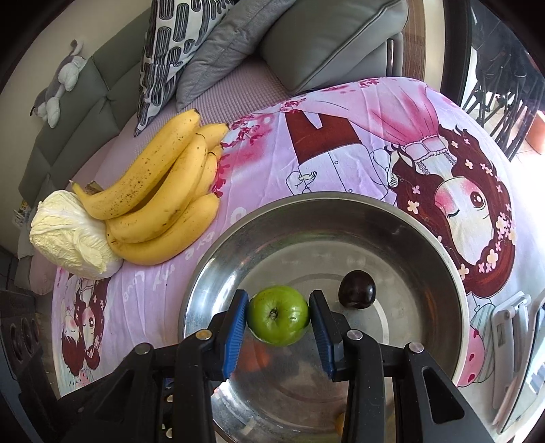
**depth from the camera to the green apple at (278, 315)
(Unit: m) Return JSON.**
{"estimate_m": 0.104}

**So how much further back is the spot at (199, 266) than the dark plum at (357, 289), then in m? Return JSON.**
{"estimate_m": 0.035}

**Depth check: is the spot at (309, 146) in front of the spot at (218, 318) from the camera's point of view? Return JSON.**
{"estimate": false}

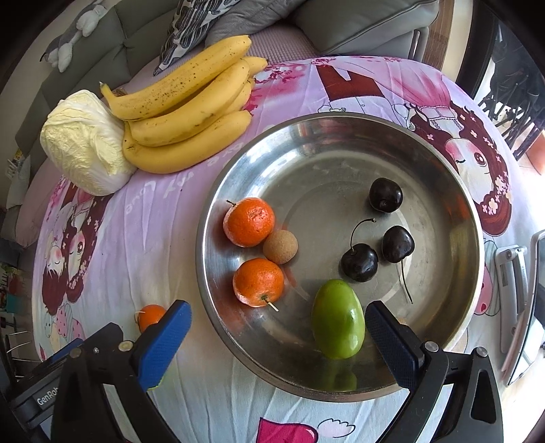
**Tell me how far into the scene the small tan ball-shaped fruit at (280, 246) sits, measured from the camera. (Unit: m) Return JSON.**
{"estimate_m": 0.152}

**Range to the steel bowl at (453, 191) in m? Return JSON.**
{"estimate_m": 0.130}

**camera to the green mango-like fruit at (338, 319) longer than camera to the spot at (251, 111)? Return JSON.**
{"estimate": false}

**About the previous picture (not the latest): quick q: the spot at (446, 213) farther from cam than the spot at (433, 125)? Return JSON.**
{"estimate": false}

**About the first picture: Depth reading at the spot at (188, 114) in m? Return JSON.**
{"estimate_m": 0.169}

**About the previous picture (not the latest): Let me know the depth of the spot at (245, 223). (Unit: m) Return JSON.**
{"estimate_m": 0.176}

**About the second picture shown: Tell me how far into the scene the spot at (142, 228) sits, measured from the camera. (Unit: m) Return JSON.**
{"estimate_m": 0.210}

